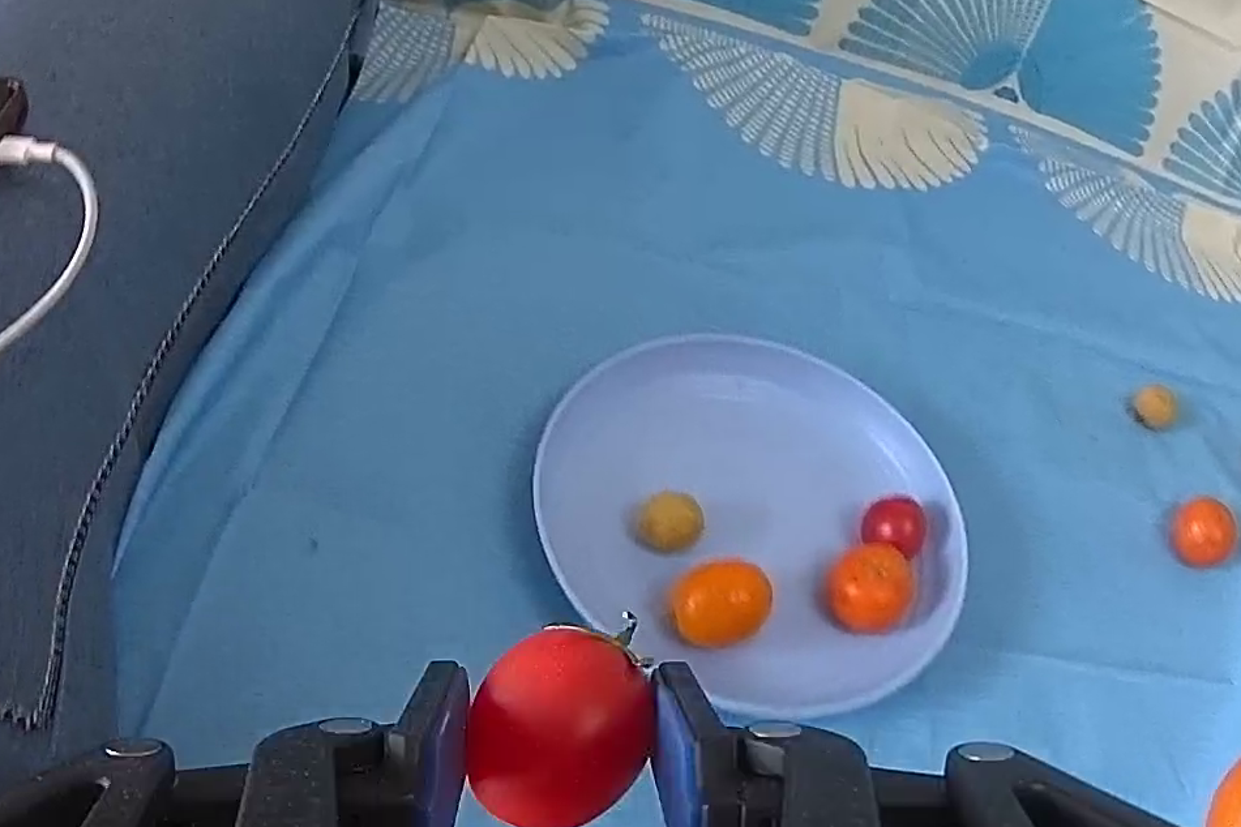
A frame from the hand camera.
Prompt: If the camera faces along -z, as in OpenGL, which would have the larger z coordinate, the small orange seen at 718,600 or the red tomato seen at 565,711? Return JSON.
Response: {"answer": "the red tomato"}

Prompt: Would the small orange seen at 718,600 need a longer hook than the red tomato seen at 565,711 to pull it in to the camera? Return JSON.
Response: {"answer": "yes"}

